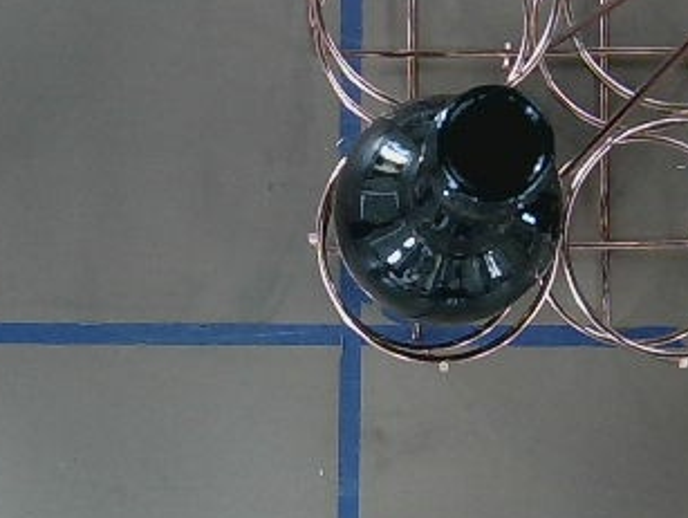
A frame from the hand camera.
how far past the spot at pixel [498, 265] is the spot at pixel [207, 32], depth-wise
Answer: 175 mm.
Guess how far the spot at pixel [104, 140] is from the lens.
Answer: 481 mm.
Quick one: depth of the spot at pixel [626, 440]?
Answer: 476 mm.
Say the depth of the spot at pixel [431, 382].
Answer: 477 mm.
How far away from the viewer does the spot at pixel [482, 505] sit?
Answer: 477 mm.
